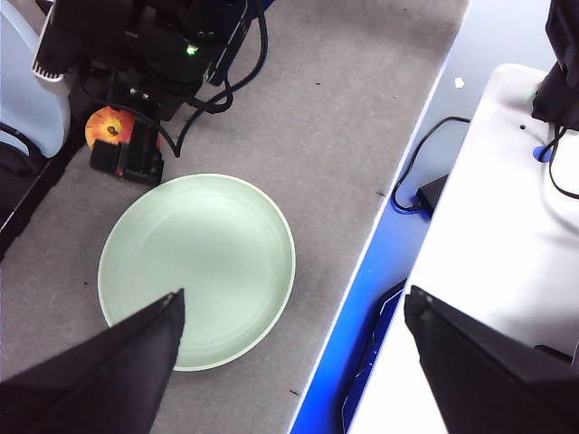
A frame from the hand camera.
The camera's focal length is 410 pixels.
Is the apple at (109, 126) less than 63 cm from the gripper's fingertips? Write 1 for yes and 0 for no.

1

